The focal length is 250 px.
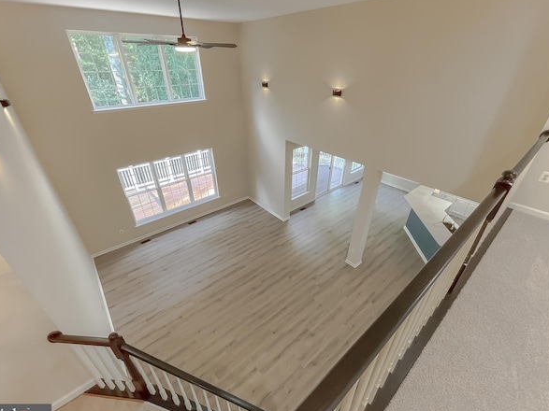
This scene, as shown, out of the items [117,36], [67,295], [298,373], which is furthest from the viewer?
[117,36]

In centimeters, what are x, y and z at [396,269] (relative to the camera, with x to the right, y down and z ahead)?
(267, 140, 547)

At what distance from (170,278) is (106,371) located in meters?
2.78

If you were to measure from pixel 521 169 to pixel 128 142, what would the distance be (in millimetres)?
6139

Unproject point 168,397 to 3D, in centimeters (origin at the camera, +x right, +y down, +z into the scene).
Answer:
(-118, 215, 284)

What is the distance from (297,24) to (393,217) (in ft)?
18.1

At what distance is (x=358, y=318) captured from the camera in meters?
4.51

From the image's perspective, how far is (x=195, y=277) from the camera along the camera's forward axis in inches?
210

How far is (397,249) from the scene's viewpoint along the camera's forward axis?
19.8 feet

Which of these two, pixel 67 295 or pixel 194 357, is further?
pixel 194 357

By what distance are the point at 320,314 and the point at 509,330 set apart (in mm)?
3451

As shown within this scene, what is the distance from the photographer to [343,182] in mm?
8976

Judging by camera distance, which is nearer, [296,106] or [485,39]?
[485,39]

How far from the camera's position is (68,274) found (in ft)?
9.24

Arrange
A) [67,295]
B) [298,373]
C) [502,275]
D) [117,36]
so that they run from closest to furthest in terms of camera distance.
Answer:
[502,275], [67,295], [298,373], [117,36]

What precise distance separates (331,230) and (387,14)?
4698 millimetres

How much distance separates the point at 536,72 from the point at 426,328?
2975 mm

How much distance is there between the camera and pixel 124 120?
5.18 metres

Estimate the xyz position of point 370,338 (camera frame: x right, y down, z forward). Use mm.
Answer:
(243, 336, 631)

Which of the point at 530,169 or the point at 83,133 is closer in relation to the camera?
the point at 530,169

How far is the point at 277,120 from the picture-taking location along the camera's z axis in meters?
5.83

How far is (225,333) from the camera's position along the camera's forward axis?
430 centimetres

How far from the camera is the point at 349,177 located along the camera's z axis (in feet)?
29.7
